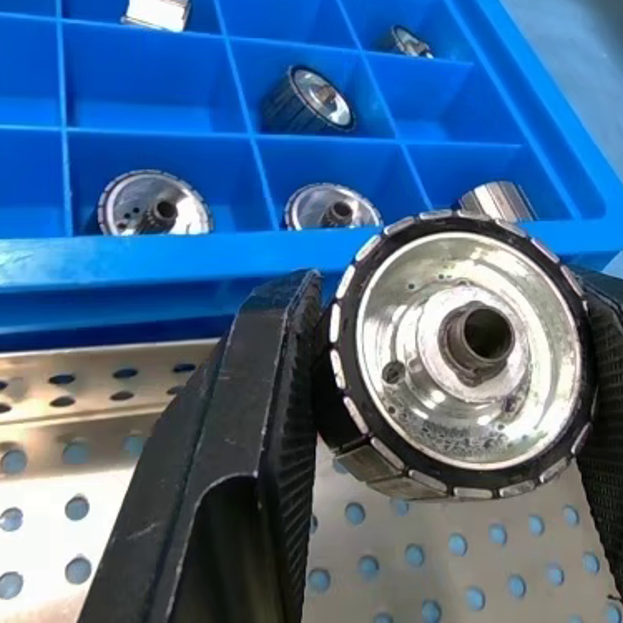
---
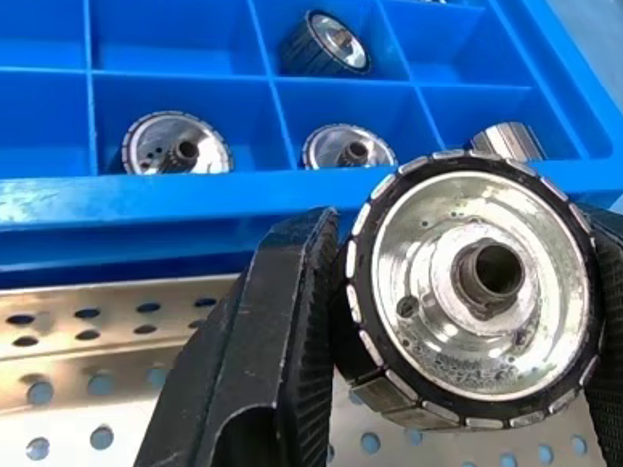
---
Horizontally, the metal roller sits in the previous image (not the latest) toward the right.
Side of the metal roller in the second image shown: right.
